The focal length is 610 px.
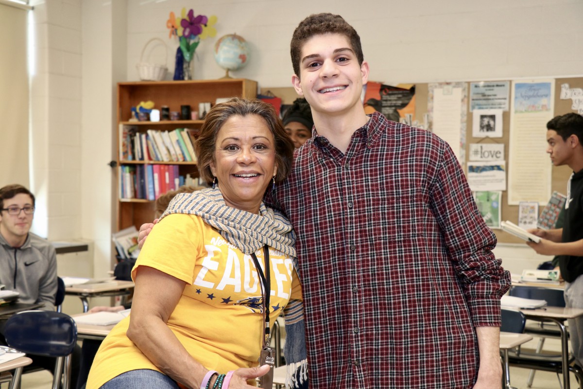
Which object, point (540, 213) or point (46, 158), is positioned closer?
point (540, 213)

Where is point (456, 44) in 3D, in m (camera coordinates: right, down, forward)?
(1.42, -1.29, 5.25)

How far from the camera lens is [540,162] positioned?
197 inches

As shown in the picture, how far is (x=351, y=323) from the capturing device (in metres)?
1.46

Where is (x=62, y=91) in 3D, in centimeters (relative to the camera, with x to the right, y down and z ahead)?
(-229, -103, 612)

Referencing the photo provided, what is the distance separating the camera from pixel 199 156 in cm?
160

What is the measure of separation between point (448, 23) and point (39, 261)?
3.78m

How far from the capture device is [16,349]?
2797 millimetres

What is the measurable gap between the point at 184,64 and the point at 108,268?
2201 mm

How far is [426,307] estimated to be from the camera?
1.45 m

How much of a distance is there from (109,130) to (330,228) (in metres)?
5.10

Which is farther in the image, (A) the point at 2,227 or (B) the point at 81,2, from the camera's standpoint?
(B) the point at 81,2

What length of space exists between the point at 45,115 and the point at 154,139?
1.09 m

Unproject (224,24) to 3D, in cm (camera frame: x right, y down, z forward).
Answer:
(-66, -167, 602)

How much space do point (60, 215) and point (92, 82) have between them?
1386 millimetres

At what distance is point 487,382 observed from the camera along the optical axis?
55.6 inches

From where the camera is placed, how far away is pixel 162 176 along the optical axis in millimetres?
5953

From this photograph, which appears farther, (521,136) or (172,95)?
(172,95)

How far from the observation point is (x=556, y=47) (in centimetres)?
494

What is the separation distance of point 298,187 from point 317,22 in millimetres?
424

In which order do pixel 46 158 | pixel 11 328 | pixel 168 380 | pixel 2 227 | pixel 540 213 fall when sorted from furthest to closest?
pixel 46 158 > pixel 540 213 > pixel 2 227 > pixel 11 328 > pixel 168 380

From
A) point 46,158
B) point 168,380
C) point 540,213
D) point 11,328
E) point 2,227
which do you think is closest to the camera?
point 168,380

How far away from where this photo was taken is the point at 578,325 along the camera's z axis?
370 cm
